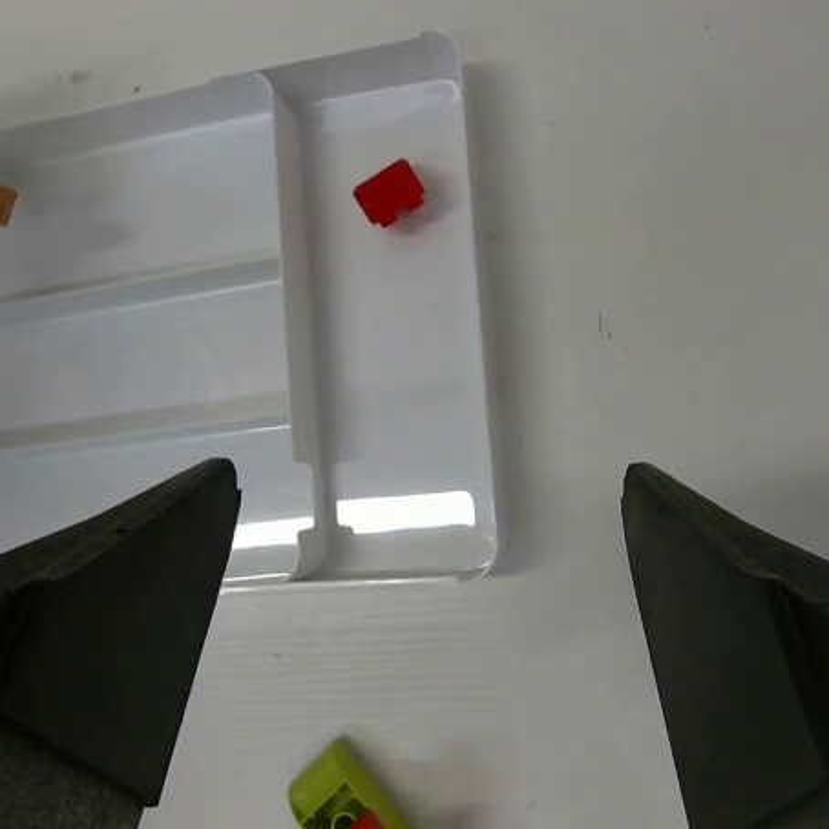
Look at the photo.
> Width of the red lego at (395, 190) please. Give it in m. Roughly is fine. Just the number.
0.02
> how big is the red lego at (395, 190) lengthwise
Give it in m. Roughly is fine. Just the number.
0.03
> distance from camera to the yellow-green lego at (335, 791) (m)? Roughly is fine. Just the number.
0.32
